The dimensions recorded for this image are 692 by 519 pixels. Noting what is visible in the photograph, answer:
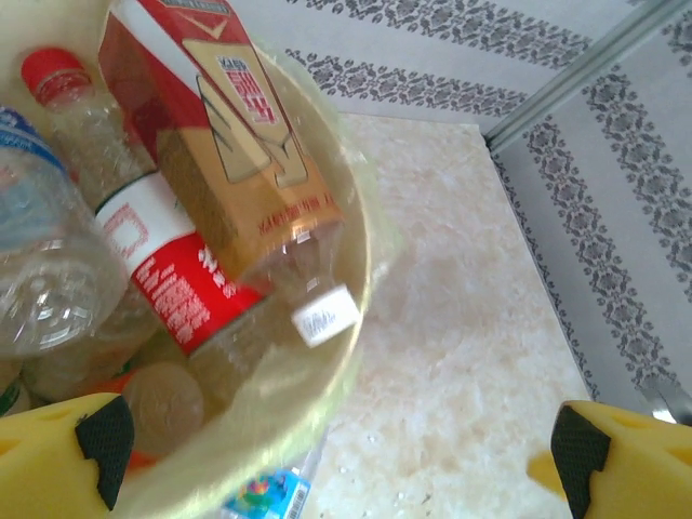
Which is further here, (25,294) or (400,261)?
(400,261)

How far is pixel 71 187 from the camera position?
0.198 m

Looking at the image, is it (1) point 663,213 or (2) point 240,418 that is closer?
(2) point 240,418

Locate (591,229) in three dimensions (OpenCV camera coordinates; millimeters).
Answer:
(462, -61, 770)

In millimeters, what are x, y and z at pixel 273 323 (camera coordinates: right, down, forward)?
(-33, 30, 212)

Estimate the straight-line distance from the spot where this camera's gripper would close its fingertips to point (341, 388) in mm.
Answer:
107

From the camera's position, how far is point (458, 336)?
638 mm

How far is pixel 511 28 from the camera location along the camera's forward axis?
2.042 ft

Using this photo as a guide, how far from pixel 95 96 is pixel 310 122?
12.5 centimetres

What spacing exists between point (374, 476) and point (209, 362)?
36.0 centimetres

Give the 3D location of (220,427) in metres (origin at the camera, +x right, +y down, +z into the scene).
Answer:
(-0.049, 0.068, 0.175)

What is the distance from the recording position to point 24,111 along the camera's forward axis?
0.856 feet

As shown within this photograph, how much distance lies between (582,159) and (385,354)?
536 millimetres

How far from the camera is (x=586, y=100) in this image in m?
0.755

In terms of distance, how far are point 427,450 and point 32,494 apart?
1.784 feet

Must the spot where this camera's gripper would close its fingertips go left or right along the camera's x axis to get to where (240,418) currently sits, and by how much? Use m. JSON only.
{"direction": "left", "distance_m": 0.042}

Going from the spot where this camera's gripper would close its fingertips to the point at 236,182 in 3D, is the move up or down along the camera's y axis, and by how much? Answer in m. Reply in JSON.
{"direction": "up", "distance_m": 0.069}

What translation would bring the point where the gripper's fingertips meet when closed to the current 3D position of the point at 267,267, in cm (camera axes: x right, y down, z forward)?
(-3.2, -3.2, 9.2)

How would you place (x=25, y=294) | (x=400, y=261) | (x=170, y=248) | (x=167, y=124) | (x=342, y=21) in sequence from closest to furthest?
(x=25, y=294) < (x=167, y=124) < (x=170, y=248) < (x=342, y=21) < (x=400, y=261)

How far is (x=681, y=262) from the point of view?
0.658m

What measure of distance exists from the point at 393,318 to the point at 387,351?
0.049m

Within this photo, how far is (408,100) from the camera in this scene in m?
0.718

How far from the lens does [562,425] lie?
0.298 ft

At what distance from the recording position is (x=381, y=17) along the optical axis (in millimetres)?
538

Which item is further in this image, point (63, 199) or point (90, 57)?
point (90, 57)

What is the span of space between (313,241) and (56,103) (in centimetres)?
17.8

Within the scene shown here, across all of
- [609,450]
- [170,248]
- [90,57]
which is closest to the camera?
[609,450]
